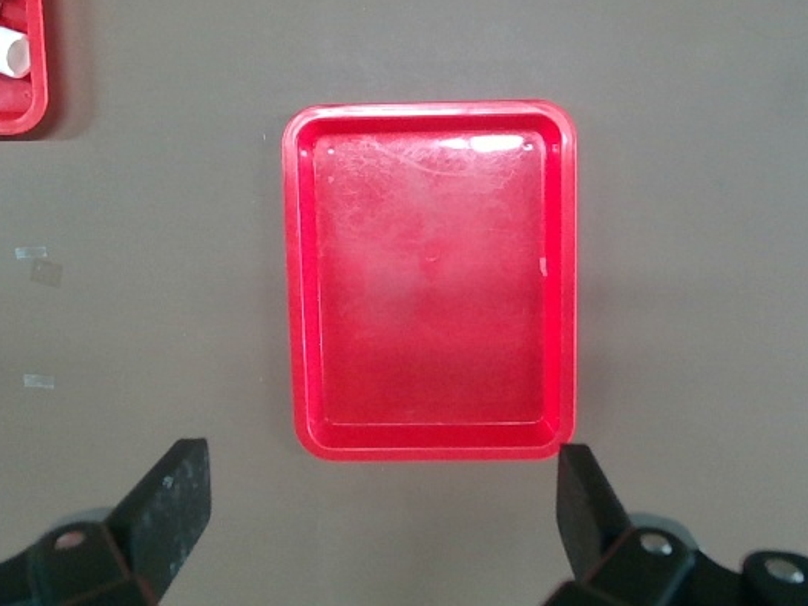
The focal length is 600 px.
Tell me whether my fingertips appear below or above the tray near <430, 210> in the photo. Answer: Below.
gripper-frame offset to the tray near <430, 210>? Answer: 1.6 cm to the right, then 4.0 cm up, then 41.3 cm forward.
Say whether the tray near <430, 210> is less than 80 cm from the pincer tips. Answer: Yep.
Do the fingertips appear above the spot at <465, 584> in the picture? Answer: Yep.
